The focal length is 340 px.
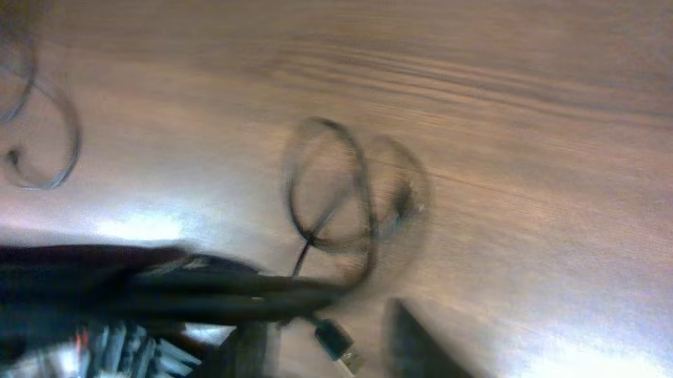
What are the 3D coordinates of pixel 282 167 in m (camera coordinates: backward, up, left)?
(-0.368, 0.023, 0.055)

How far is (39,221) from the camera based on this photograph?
506 millimetres

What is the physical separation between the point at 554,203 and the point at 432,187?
98mm

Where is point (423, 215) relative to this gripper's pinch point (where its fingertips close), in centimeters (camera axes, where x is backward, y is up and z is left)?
(-21.9, 1.0, -8.2)

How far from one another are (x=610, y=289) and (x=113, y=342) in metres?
0.51

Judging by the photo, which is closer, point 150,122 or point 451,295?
point 451,295

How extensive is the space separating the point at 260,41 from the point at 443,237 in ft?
0.96

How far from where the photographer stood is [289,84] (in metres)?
0.37

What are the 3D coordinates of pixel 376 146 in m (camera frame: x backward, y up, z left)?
(-0.333, 0.041, -0.042)

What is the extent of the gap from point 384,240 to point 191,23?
0.36 metres

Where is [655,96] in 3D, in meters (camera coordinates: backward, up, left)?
(-0.259, 0.071, -0.247)

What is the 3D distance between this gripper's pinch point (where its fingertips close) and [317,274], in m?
0.26

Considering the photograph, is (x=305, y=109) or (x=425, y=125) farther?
(x=305, y=109)

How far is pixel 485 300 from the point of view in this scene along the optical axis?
0.29 meters

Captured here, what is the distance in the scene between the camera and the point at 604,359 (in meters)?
0.26

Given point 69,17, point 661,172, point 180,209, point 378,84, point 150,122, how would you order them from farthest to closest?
point 69,17 > point 150,122 > point 180,209 > point 378,84 > point 661,172

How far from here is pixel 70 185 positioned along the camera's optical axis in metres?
0.49

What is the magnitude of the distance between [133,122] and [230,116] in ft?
0.52

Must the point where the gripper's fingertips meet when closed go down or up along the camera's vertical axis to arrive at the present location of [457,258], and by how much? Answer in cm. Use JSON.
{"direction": "down", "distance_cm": 2.7}

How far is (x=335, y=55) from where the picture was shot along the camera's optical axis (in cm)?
35.6

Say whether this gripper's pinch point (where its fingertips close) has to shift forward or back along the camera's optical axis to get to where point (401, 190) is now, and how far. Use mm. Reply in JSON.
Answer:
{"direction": "forward", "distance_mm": 227}

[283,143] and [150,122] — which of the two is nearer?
[283,143]

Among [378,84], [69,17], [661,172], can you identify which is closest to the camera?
[661,172]

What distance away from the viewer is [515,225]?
28.7 centimetres

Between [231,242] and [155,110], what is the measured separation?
0.675 ft

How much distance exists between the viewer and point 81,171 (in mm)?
481

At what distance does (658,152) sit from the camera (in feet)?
0.84
